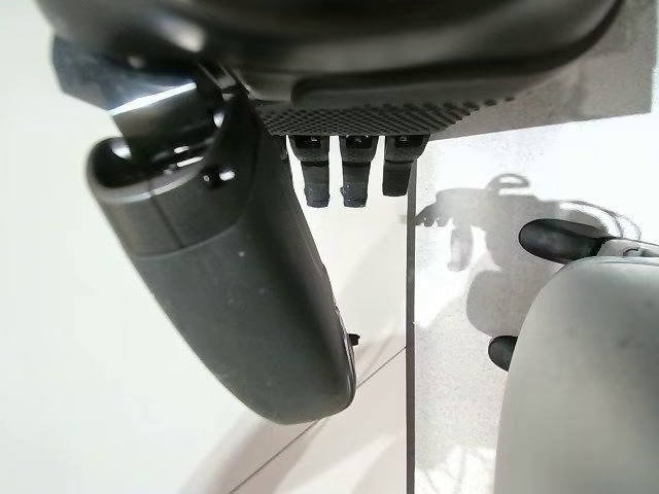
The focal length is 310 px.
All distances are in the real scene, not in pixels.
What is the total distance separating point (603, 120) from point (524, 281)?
0.313 meters

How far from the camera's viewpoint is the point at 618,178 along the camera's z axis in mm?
535

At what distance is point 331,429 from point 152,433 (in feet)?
0.842

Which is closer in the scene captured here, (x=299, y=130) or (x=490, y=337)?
(x=299, y=130)

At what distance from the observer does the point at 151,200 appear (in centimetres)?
4.9

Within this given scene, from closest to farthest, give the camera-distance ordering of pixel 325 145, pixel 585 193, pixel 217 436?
pixel 325 145 → pixel 217 436 → pixel 585 193

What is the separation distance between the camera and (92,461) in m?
0.217

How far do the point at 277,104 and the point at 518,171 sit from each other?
672 millimetres

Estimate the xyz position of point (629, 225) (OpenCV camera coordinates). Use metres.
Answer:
(0.534, -0.055, 0.539)

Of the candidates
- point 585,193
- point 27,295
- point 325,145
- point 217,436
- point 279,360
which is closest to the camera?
point 279,360

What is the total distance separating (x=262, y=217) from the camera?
0.057 m

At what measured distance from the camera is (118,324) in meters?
0.233

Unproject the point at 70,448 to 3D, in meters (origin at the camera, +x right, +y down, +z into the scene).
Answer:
(-0.172, 0.129, 0.208)

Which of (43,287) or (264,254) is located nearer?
(264,254)

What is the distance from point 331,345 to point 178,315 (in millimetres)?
38

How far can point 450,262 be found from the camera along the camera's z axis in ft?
2.226

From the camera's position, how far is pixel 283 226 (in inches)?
2.44

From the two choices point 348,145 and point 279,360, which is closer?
point 279,360

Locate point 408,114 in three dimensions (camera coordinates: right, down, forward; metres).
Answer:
(0.020, -0.036, 0.077)

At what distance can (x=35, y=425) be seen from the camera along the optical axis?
0.193 meters

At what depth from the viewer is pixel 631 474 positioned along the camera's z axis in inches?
5.09

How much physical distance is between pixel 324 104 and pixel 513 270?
676 mm

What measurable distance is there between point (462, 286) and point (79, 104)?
2.221 feet
